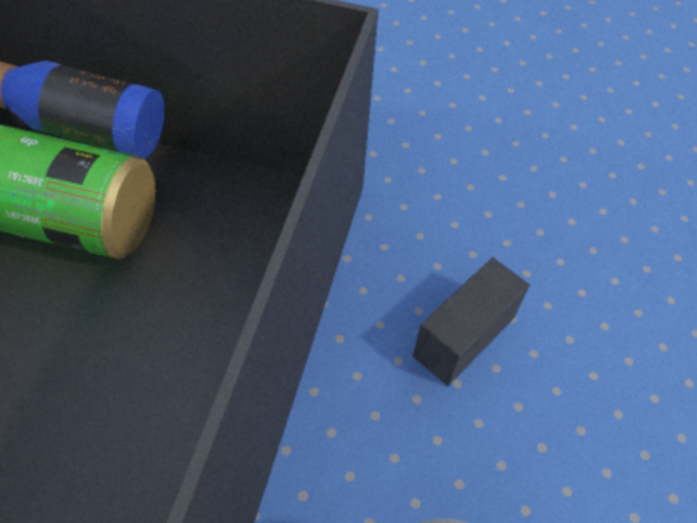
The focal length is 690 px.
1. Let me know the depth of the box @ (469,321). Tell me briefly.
45.3 centimetres from the camera.
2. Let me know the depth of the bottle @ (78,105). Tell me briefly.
47.3 centimetres from the camera.
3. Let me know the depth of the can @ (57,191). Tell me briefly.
47.1 centimetres from the camera.
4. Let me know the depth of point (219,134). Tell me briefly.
56.3 centimetres from the camera.
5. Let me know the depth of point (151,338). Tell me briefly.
48.6 centimetres from the camera.
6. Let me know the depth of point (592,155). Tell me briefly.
61.0 centimetres from the camera.
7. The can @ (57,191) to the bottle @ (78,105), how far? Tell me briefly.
Somewhere around 5.9 centimetres.
